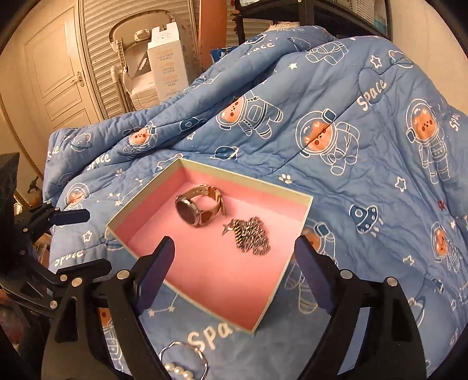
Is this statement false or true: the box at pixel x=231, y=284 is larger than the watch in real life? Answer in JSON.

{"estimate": "true"}

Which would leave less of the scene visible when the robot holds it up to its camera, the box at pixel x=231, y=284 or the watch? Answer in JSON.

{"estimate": "the box"}

